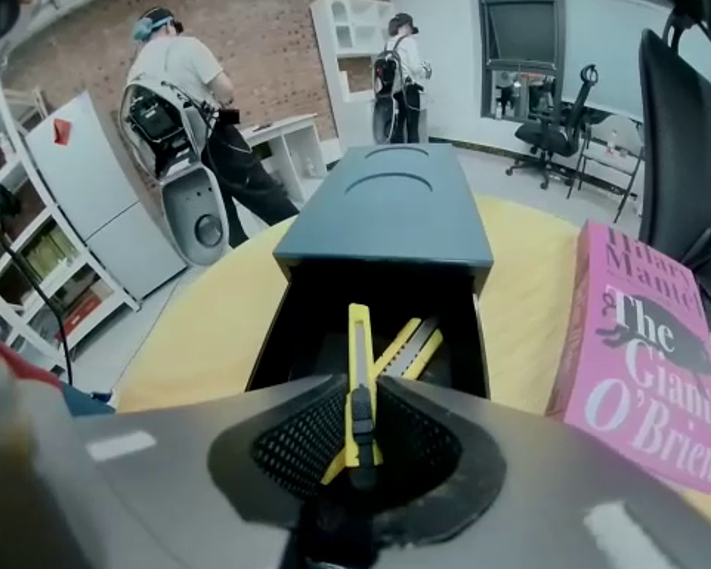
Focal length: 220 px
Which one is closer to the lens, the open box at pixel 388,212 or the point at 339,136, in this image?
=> open box at pixel 388,212
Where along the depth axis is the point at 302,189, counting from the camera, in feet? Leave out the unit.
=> 7
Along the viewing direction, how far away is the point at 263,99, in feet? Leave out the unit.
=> 6
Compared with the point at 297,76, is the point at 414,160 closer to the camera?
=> yes
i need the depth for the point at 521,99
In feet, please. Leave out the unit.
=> 6
